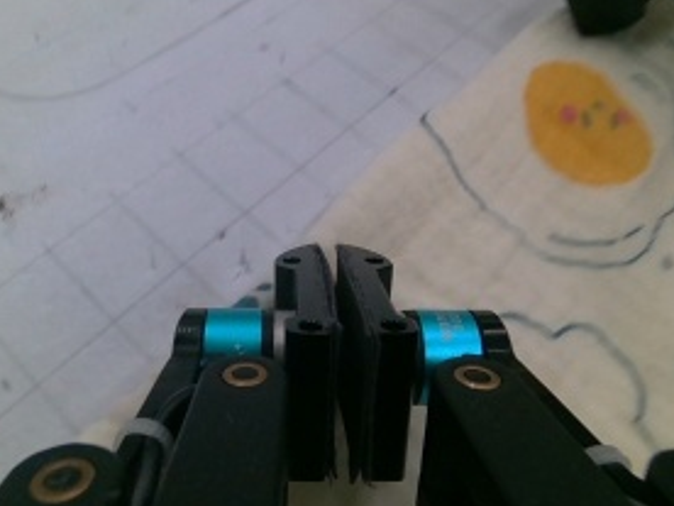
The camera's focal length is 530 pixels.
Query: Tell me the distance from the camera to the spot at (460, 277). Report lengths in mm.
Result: 109 millimetres
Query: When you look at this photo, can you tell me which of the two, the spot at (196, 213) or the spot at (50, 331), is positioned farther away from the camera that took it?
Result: The spot at (196, 213)
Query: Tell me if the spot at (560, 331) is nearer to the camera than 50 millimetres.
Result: No
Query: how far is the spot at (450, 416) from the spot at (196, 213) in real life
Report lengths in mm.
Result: 82 millimetres
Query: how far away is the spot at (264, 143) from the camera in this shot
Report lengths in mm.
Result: 140 millimetres
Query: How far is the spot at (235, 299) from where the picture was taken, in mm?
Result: 116 millimetres
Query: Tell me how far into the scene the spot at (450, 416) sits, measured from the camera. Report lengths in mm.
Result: 66 millimetres
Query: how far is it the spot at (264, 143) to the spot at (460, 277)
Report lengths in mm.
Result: 63 millimetres
